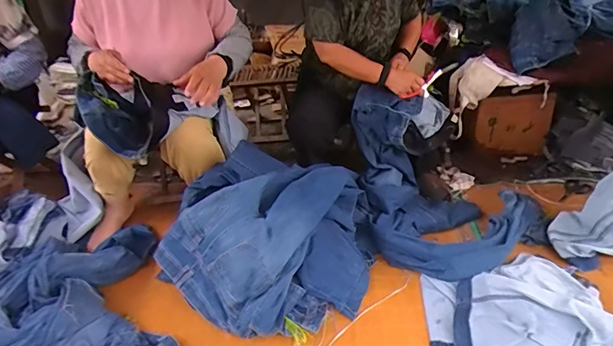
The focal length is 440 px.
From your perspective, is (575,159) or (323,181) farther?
(575,159)

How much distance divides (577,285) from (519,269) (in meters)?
0.141

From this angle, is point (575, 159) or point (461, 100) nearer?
point (461, 100)

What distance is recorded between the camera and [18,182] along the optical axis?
1.913 m

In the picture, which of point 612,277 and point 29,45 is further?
point 29,45

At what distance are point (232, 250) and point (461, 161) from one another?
1.256 meters

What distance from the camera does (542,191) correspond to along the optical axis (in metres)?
1.692

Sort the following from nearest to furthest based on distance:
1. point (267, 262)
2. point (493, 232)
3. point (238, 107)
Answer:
point (267, 262), point (493, 232), point (238, 107)

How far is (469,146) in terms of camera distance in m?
1.942

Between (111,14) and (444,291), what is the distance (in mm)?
1317

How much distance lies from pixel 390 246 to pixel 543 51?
0.911 m

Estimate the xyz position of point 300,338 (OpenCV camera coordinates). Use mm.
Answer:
(-15, 417, 1108)

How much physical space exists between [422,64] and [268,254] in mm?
1569

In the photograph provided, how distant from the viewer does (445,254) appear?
123.3 cm

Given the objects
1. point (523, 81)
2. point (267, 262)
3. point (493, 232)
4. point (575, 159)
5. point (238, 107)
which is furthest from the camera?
point (238, 107)

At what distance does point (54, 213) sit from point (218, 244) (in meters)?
0.656

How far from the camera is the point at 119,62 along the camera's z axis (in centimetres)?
126.1

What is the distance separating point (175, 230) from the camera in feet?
3.884

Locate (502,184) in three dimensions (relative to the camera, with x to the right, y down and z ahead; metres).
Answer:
(0.757, 0.044, 1.697)

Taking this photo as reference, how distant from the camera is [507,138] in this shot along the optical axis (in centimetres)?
192.5

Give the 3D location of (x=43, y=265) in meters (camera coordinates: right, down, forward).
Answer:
(-0.655, 0.229, 1.095)

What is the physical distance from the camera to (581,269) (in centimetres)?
129.8

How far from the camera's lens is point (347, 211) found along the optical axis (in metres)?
1.381
